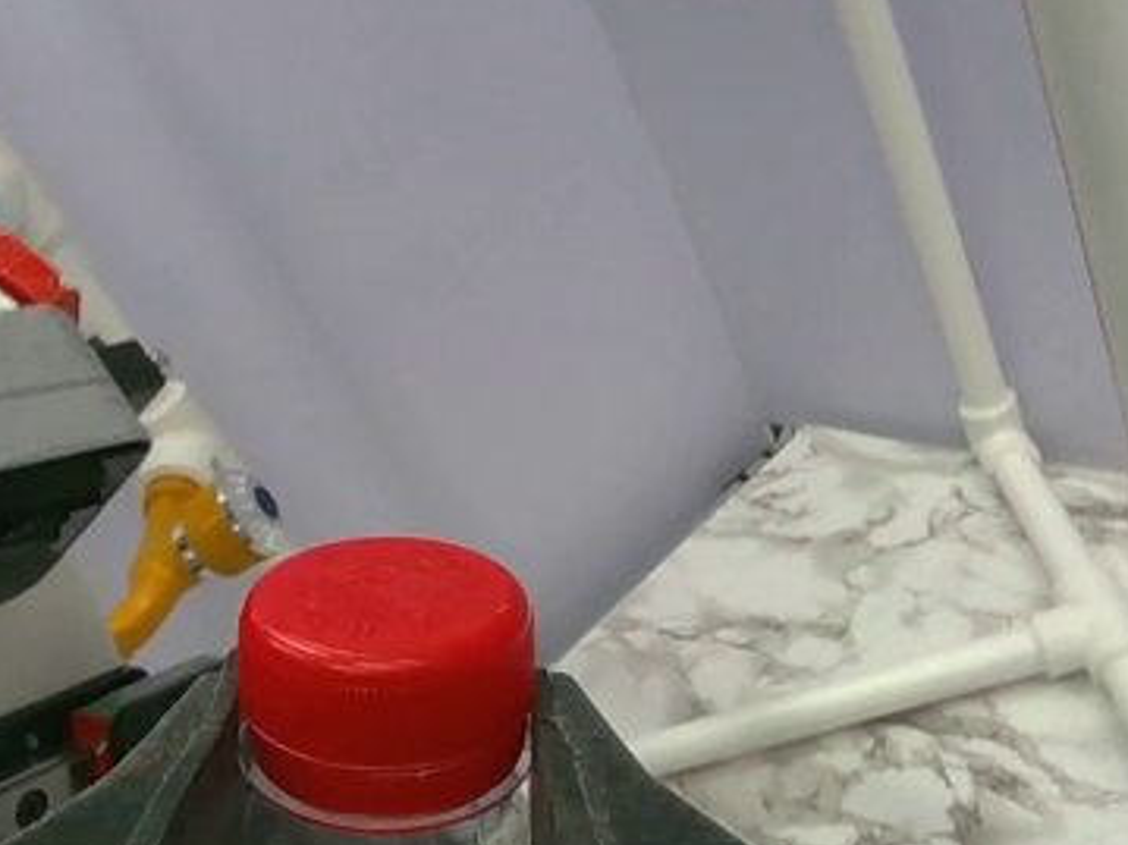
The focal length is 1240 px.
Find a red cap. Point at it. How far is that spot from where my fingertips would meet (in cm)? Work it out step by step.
Where the fingertips would meet: pixel (401, 708), depth ~ 14.9 cm
Red cap: pixel (388, 648), depth ~ 12.4 cm
Ahead = object depth - fingertip depth = 12.4 - 14.9 = -2.5 cm
Right of the fingertips ~ 0.0 cm
Down from the fingertips ~ -0.9 cm
Straight-line distance = sqrt(ahead**2 + right**2 + down**2) = sqrt((-2.5)**2 + 0.0**2 + (-0.9)**2) = 2.7 cm
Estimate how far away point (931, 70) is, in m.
0.65
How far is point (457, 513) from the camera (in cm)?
81.3
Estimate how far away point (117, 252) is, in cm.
65.2
